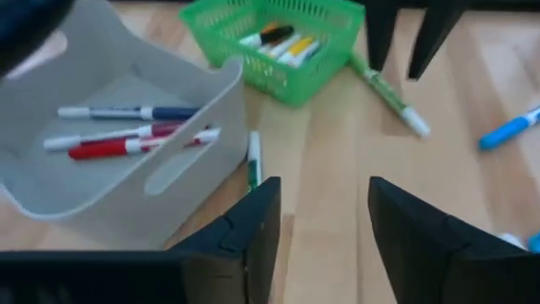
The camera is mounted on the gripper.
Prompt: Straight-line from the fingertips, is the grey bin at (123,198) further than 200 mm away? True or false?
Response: False.

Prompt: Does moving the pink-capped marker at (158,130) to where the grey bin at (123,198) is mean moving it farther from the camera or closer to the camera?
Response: closer

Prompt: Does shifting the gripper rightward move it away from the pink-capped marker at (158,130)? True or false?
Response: True.

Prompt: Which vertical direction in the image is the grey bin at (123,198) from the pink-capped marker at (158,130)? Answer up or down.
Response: down

